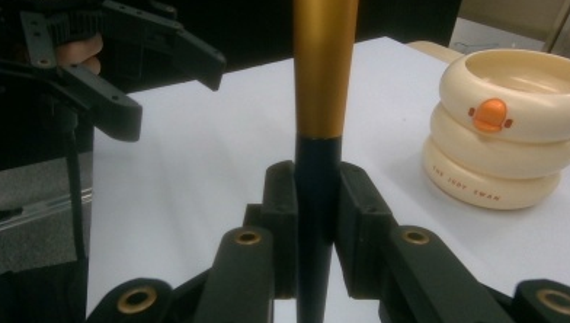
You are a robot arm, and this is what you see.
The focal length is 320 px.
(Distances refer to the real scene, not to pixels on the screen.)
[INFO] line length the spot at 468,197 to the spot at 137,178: 0.293 meters
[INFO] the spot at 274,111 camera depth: 0.395 meters
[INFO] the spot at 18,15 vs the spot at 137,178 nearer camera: the spot at 18,15
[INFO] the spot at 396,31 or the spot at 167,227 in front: the spot at 167,227
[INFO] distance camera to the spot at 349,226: 0.077 meters
